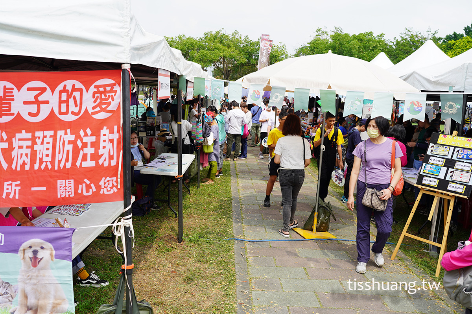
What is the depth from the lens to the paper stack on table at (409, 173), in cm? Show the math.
Opposite edges: (402, 170), (418, 172)
True size across the view ≈ 27.6 cm
Apparent size = √((418 − 402)² + (172 − 170)²) = 16 px
Focal length ≈ 340 px
Depth = focal length × true size ÷ apparent size = 340 × 27.6 ÷ 16 = 586.5 cm
